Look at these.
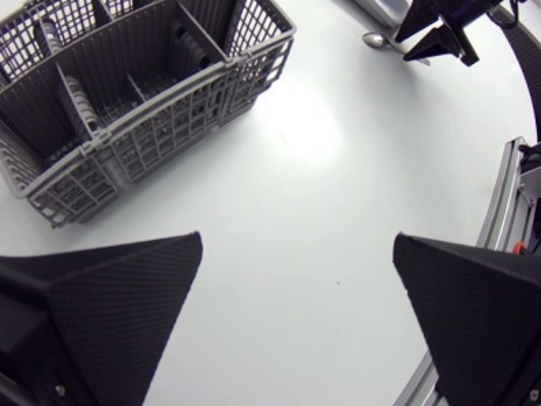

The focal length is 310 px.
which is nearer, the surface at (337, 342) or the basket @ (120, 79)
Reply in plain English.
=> Between the basket @ (120, 79) and the surface at (337, 342), the nearer to the camera turns out to be the basket @ (120, 79).
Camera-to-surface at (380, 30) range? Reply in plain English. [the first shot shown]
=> The distance from the camera to the surface at (380, 30) is 0.395 m.
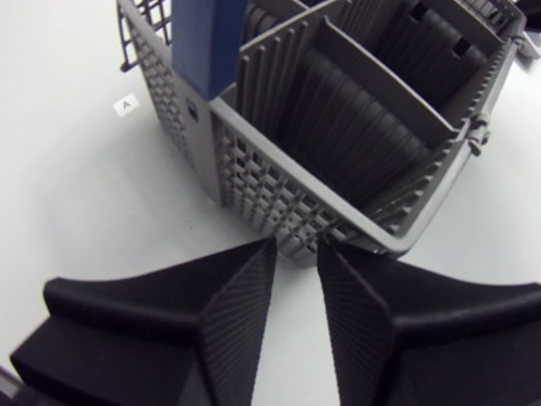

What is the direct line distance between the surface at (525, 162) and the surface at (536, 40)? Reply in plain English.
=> From the surface at (525, 162) to the surface at (536, 40) it is 0.260 m.
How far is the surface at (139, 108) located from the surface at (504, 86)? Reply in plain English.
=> The straight-line distance between the surface at (139, 108) and the surface at (504, 86) is 0.386 m.
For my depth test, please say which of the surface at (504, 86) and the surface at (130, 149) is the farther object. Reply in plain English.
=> Between the surface at (504, 86) and the surface at (130, 149), the more distant from the lens is the surface at (504, 86).
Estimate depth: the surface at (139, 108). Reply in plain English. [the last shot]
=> The depth at the surface at (139, 108) is 0.204 m.
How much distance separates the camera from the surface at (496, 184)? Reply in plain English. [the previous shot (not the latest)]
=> The estimated depth of the surface at (496, 184) from the camera is 0.390 m.
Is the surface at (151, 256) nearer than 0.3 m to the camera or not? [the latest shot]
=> Yes.
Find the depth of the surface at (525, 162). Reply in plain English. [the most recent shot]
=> The z-distance from the camera to the surface at (525, 162) is 0.240 m.
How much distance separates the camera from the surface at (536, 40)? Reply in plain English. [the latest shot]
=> The range from the camera to the surface at (536, 40) is 0.294 m.
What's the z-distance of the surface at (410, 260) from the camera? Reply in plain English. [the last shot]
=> Relative to the camera, the surface at (410, 260) sits at a depth of 0.196 m.
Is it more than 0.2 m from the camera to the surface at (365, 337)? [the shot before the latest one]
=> Yes.
